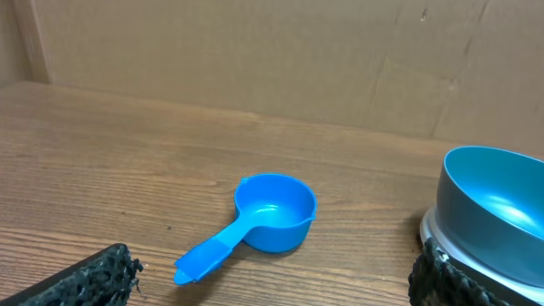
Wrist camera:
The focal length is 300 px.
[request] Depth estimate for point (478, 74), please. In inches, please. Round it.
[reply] 22in
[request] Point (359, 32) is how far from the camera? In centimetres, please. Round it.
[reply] 53cm
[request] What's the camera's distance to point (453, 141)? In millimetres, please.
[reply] 602mm
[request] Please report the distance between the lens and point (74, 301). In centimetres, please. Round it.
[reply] 7cm
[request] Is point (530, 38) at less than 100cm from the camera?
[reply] yes
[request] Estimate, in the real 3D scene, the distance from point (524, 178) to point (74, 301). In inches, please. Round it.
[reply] 17in
